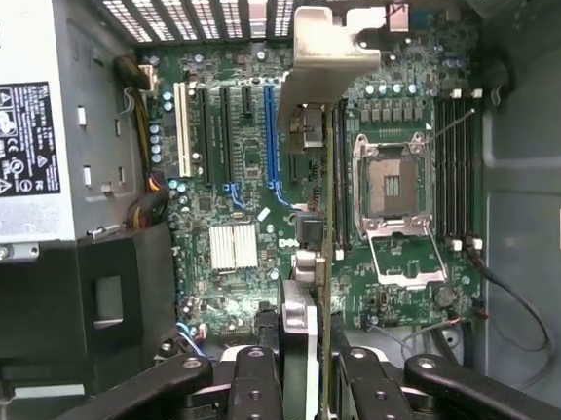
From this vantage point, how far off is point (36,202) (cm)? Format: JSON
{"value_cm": 22.2}
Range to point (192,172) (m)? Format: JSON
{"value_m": 0.363}
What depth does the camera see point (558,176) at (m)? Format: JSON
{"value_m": 0.285}
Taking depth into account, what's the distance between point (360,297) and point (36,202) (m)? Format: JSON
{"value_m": 0.292}
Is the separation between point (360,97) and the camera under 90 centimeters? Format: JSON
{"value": true}
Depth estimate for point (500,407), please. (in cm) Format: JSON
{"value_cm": 8.2}
